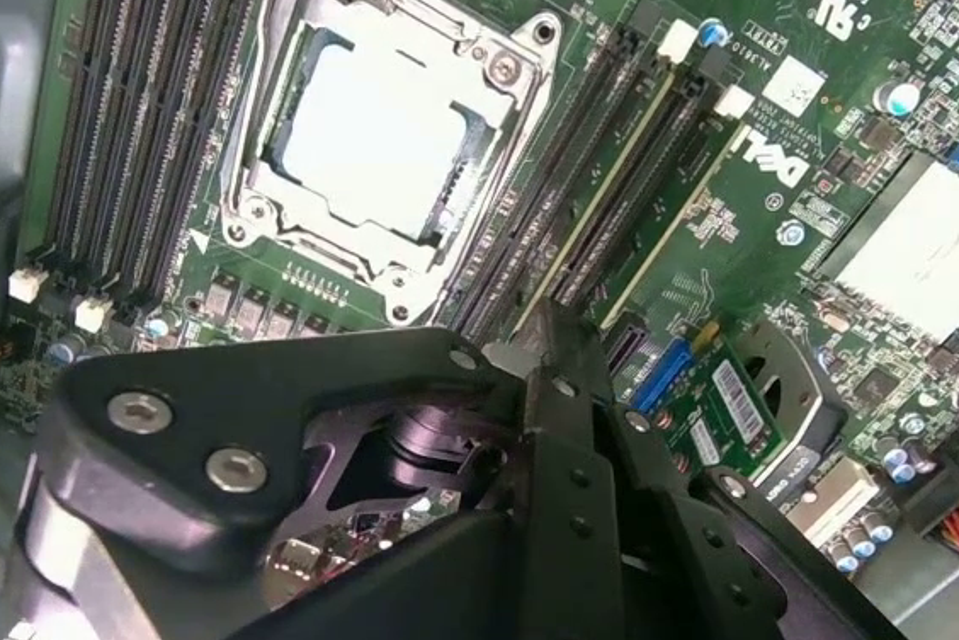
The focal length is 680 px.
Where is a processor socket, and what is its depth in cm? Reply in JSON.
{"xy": [391, 109], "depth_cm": 18.3}
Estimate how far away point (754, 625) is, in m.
0.083
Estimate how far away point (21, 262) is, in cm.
20.4
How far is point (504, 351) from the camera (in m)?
0.145
